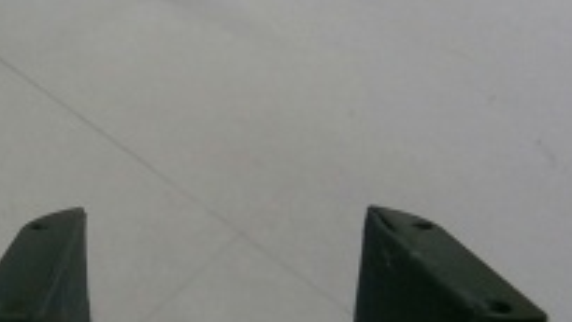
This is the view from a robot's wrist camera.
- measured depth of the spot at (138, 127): 19.4 cm.
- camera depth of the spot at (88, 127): 19.3 cm.
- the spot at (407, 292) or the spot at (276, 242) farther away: The spot at (276, 242).
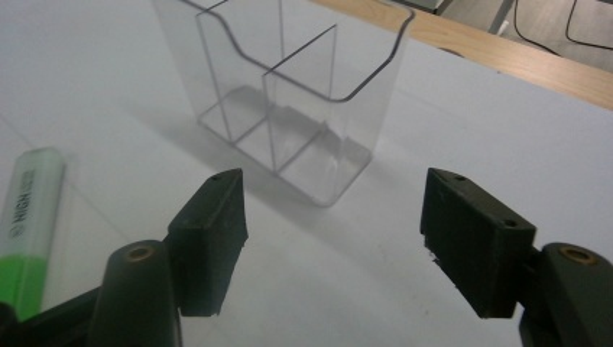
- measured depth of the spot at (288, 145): 17.4 cm.
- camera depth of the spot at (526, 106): 24.9 cm.
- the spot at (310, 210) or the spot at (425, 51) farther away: The spot at (425, 51).
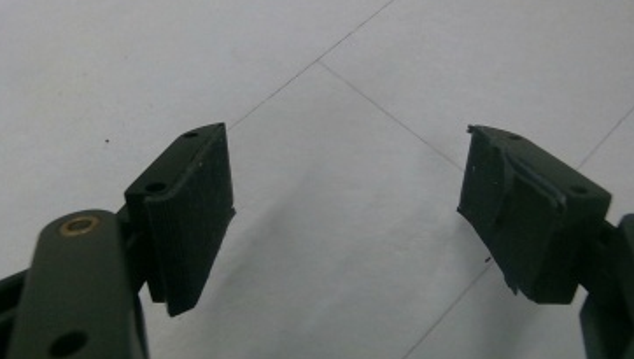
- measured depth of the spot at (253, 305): 10.8 cm.
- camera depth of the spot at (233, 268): 11.3 cm.
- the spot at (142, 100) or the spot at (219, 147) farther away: The spot at (142, 100).
